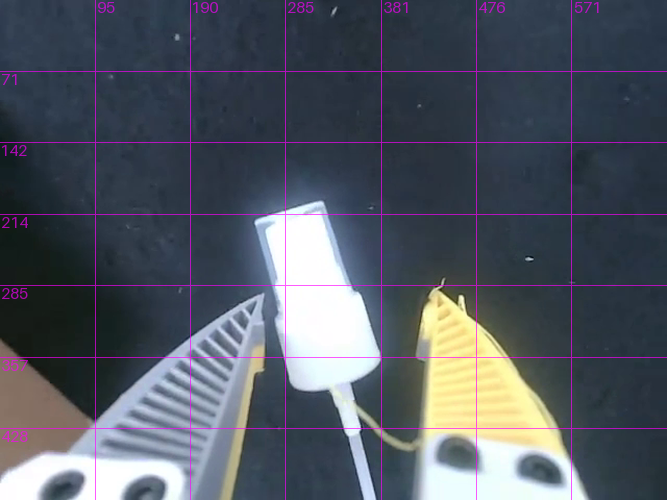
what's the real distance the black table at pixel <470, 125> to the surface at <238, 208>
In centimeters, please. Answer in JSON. {"value_cm": 7.2}
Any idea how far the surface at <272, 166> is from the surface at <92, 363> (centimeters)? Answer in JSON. {"value_cm": 7.7}
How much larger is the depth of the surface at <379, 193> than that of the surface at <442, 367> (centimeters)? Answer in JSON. {"value_cm": 3.6}
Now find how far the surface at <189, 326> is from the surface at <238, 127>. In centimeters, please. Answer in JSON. {"value_cm": 5.9}
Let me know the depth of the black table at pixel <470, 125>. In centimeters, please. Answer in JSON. {"value_cm": 14.0}
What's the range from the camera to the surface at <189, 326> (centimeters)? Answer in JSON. {"value_cm": 13.8}
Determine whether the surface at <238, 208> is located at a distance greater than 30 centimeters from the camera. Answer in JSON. {"value": false}
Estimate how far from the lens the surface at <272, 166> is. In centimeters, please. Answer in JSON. {"value_cm": 13.4}
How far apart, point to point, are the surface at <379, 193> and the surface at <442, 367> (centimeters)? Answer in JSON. {"value_cm": 5.6}
